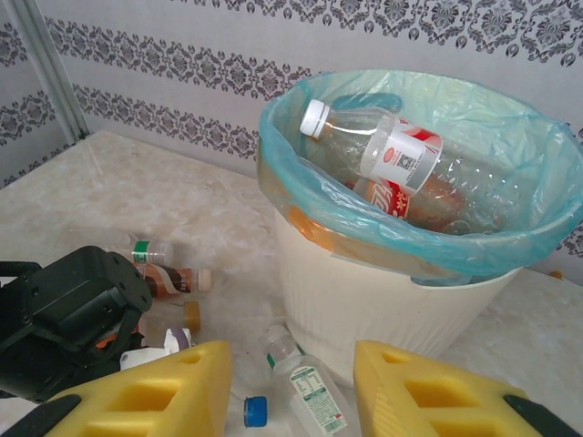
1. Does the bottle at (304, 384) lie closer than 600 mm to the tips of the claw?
Yes
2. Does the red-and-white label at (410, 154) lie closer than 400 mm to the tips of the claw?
Yes
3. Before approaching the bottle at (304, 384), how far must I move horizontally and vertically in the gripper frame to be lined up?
Right by 14 mm and down by 254 mm
